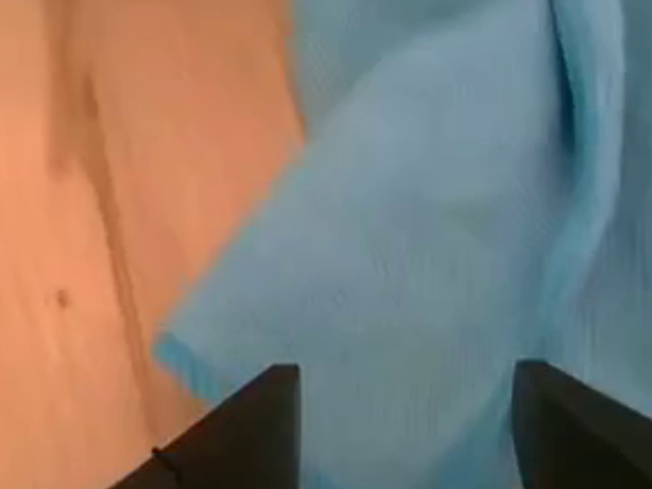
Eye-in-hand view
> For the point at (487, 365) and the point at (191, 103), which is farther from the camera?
The point at (191, 103)
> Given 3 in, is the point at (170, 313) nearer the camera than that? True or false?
False
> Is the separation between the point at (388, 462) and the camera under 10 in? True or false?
True
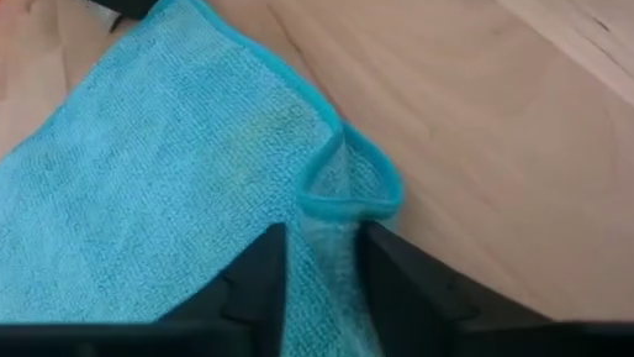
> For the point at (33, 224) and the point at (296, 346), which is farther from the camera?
The point at (33, 224)
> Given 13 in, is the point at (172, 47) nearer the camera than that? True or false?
True
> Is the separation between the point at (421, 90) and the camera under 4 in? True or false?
False
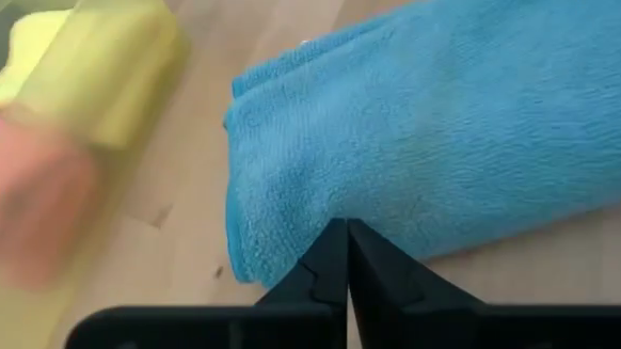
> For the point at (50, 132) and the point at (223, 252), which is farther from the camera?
The point at (50, 132)
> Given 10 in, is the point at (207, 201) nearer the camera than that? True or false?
True
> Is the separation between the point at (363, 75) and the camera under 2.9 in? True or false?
False
